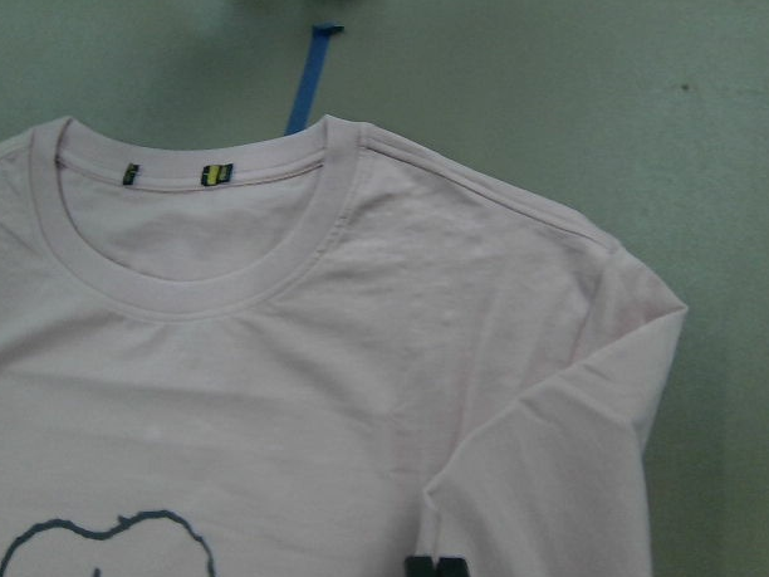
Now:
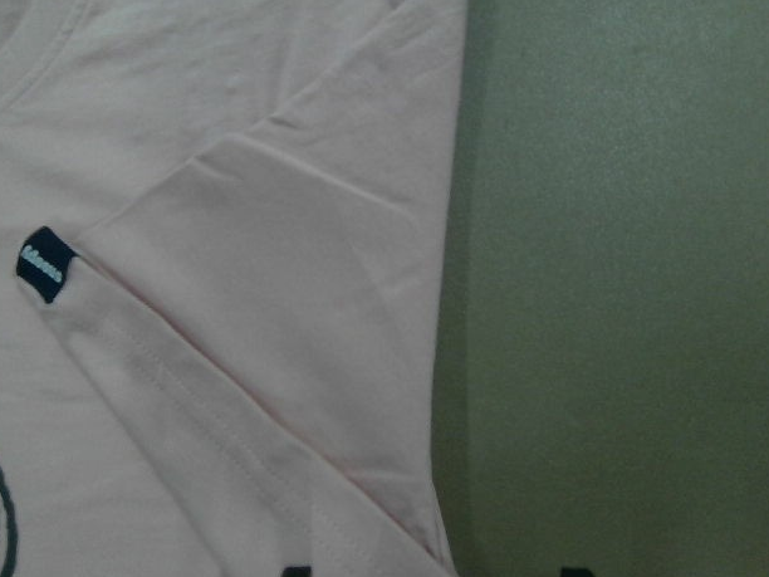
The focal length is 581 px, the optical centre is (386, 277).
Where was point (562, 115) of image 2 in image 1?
[708, 393]
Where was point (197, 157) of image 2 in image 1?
[413, 370]
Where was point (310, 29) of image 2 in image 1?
[512, 287]
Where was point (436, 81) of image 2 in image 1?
[609, 347]
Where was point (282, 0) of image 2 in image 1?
[492, 260]
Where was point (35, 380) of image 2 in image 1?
[260, 526]
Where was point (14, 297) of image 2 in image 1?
[252, 453]
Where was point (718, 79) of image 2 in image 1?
out of view
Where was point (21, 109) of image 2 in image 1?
[278, 304]
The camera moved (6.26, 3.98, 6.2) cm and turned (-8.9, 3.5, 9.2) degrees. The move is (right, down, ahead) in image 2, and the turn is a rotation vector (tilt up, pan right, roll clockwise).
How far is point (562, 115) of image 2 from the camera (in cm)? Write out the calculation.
Match in image 1: (708, 393)
Lens distortion: small
Without the rotation = (708, 393) rotated by (8.9, -3.5, -9.2) degrees = (666, 252)
Shift in y = 252 - 115 = 137 px
Pixels from centre = 252 - 277 = -25 px
Depth = (focal length * move down - pixels from centre * move ahead) / shift = (581 * 3.98 - (-25) * 6.2) / 137 = (2312.38 - (-155)) / 137 = 2467.38 / 137 = 18.0 cm
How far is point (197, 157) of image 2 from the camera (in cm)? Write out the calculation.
Match in image 1: (413, 370)
Lens distortion: small
Without the rotation = (413, 370) rotated by (8.9, -3.5, -9.2) degrees = (385, 277)
Shift in x = 385 - 197 = 188 px
Pixels from centre = 385 - 386 = -1 px
Depth = (focal length * move right - pixels from centre * move ahead) / shift = (581 * 6.26 - (-1) * 6.2) / 188 = (3637.06 - (-6.2)) / 188 = 3643.26 / 188 = 19.4 cm
